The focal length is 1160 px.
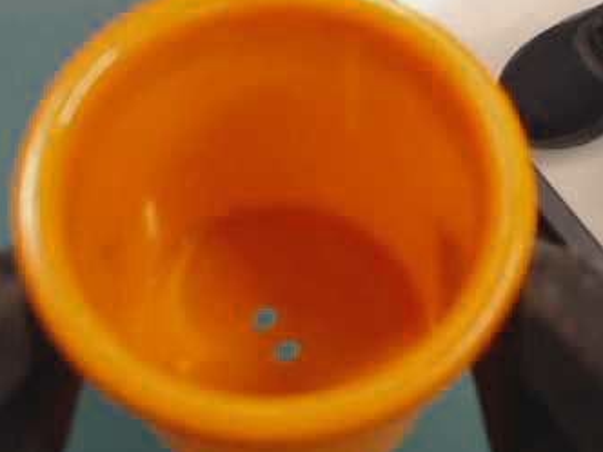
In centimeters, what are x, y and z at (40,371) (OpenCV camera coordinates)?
(-3.1, 1.7, 13.5)

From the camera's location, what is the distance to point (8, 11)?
0.792 feet

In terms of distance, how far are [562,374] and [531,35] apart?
44.50 inches

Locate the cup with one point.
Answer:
(269, 216)

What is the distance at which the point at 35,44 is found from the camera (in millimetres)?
238

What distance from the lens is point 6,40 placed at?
238mm

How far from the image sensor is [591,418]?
10.7 centimetres

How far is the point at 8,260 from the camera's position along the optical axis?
14.0 cm

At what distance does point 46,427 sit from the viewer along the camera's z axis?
0.443 feet

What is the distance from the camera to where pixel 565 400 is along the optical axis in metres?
0.114

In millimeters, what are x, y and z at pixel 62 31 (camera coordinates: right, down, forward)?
(-50, -41, 239)

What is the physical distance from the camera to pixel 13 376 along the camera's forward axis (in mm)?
124

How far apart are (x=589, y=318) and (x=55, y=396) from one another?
2.48 inches
